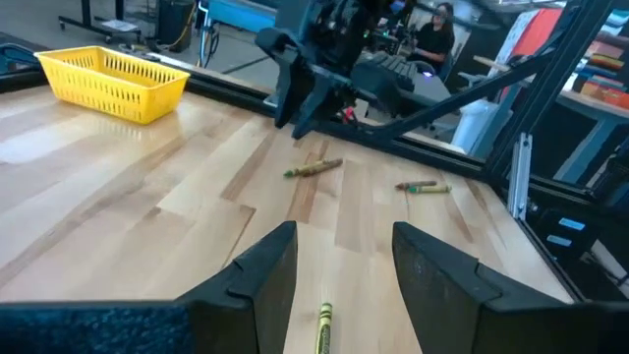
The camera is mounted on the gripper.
After flipping this image so top swaps with bottom, is the yellow bin seen at x=123, y=85 on the right or left?
Options: right | left

left

Which border of the frame, right or left, lies furthest from the yellow bin seen at x=123, y=85?
Options: right | left

right

